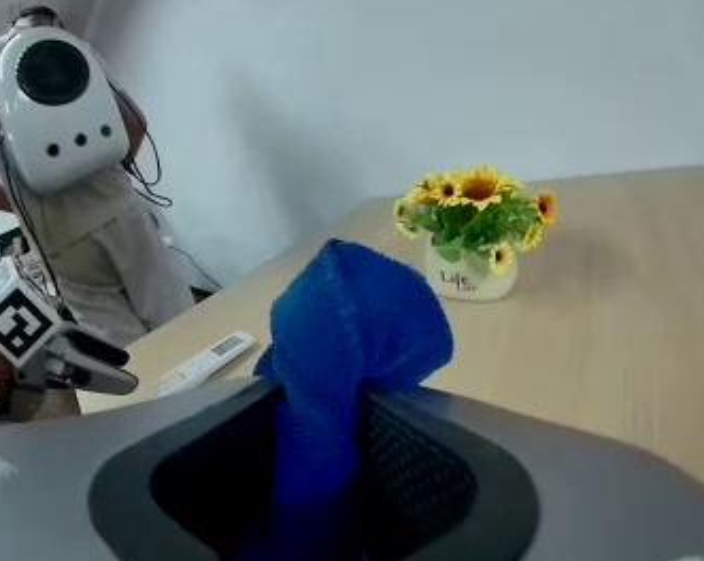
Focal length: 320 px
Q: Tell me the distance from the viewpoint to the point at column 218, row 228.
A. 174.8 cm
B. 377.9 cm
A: A.
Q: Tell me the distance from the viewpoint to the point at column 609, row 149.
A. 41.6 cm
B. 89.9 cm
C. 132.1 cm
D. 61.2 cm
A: D.
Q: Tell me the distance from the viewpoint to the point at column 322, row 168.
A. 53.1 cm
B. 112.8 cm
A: B.
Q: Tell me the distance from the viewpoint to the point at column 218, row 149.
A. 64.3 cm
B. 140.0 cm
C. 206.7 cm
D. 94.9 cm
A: B.
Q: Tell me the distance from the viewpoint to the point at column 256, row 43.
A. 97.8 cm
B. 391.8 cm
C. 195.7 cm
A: A.
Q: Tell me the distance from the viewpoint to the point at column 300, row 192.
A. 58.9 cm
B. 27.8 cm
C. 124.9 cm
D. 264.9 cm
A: C.
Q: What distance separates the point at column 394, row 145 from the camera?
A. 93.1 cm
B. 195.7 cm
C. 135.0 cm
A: A.
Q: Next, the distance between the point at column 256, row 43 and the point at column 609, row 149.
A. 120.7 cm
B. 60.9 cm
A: A.
